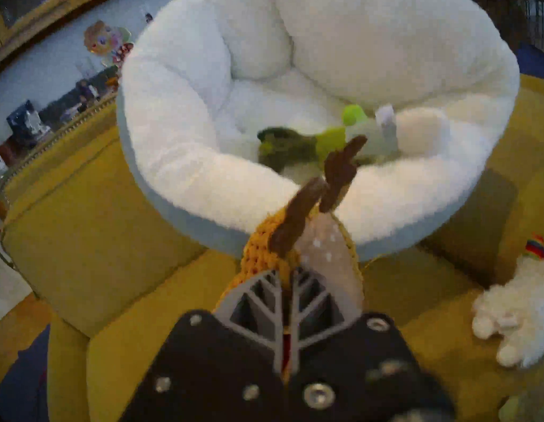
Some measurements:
I want the depth gap: how far behind pixel 477,10 is pixel 53,204?
207mm.

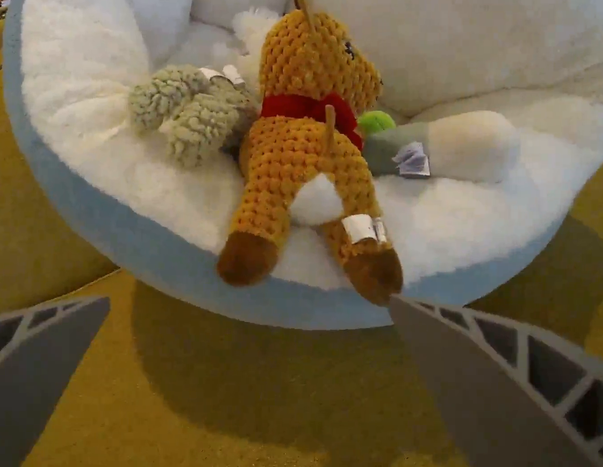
I want the depth gap: how far behind pixel 227,100 is pixel 552,8?
85mm.

